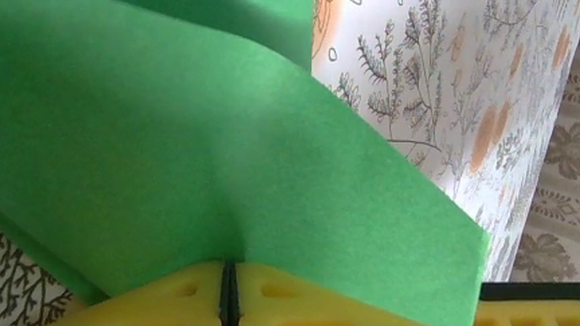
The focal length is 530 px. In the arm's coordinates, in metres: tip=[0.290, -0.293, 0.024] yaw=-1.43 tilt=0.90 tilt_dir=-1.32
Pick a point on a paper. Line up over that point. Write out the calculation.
Paper: at (87, 61)
Going straight down, the gripper lands at: (192, 265)
Gap right in the picture ≈ -0.022 m
Gap up in the picture ≈ 0.047 m
Picture right, in the arm's axes = (cos(yaw), sin(yaw)) = (cos(-1.43), sin(-1.43)) = (0.140, -0.990)
Picture up, in the arm's axes = (-sin(yaw), cos(yaw)) = (0.990, 0.140)
Move = gap right * picture right + gap up * picture up = -0.022 * (0.140, -0.990) + 0.047 * (0.990, 0.140) = (0.043, 0.028) m
New position = tip + move = (0.290, -0.293) + (0.043, 0.028) = (0.333, -0.265) m
Distance to move = sqrt(0.043^2 + 0.028^2) = 0.051 m
Lined up to begin with (within 0.02 m)? 0.051 >= 0.02, so no
